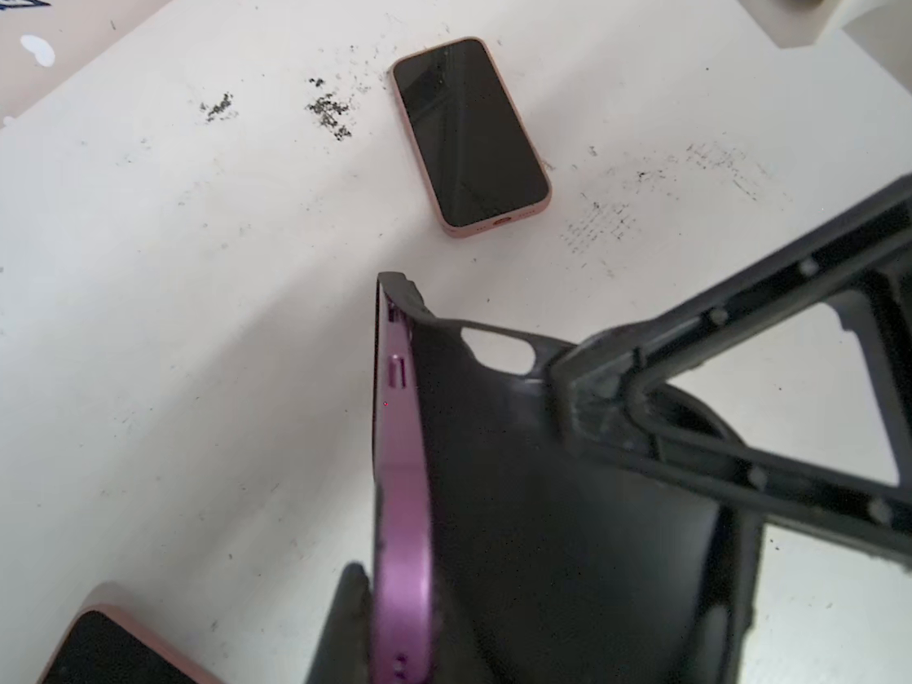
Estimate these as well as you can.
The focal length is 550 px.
### Ranked by vertical place in the image, with rank 1 nearest the top edge, which of the purple phone at pixel (403, 536) or the bare phone at pixel (489, 186) has the higher-numbered rank?
the purple phone

### Suppose you skip the purple phone at pixel (403, 536) except when it is farther from the camera than the bare phone at pixel (489, 186). Do you skip the purple phone at pixel (403, 536)?
yes

### If a depth cutoff kept only the closer of the purple phone at pixel (403, 536) and the bare phone at pixel (489, 186), would the purple phone at pixel (403, 536) be cut out?
no

